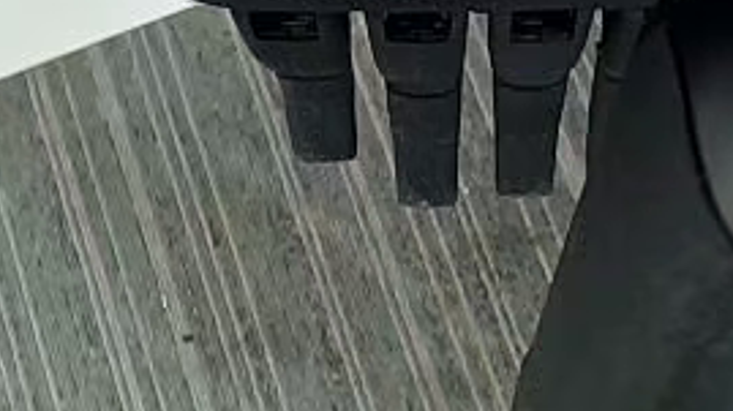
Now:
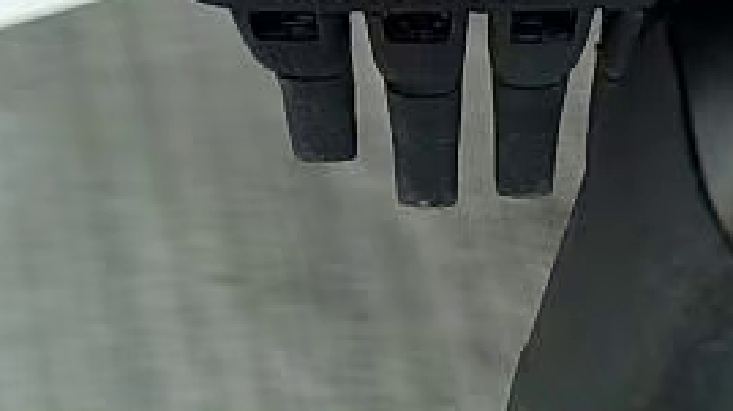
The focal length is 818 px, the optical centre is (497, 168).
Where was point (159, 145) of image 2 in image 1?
[112, 212]
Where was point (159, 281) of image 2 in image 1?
[124, 348]
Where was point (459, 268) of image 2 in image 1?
[422, 305]
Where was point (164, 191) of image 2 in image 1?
[122, 258]
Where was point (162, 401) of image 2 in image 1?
out of view
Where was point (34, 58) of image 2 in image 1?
out of view
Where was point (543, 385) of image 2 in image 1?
on the gripper
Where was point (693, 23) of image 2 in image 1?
on the gripper
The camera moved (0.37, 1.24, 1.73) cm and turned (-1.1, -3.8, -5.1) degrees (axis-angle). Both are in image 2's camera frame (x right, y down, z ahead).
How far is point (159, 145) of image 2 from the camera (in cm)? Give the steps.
Match in image 1: (112, 212)
Lens distortion: small
Without the rotation = (112, 212) rotated by (1.1, 3.8, 5.1) degrees = (175, 164)
Parallax in y = 164 − 145 = 19 px
Pixels from centre = 164 − 168 = -4 px
Depth = (focal length × move down − pixels from centre × move ahead) / parallax = (818 × 1.24 − (-4) × 1.73) / 19 = (1014.32 − (-6.92)) / 19 = 1021.24 / 19 = 53.7 cm
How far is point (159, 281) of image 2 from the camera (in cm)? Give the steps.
Match in image 1: (124, 348)
Lens distortion: small
Without the rotation = (124, 348) rotated by (1.1, 3.8, 5.1) degrees = (176, 296)
Parallax in x = 176 − 159 = 17 px
Pixels from centre = 176 − 497 = -321 px
Depth = (focal length × move right − pixels from centre × move ahead) / parallax = (818 × 0.37 − (-321) × 1.73) / 17 = (302.66 − (-555.33)) / 17 = 857.99 / 17 = 50.5 cm
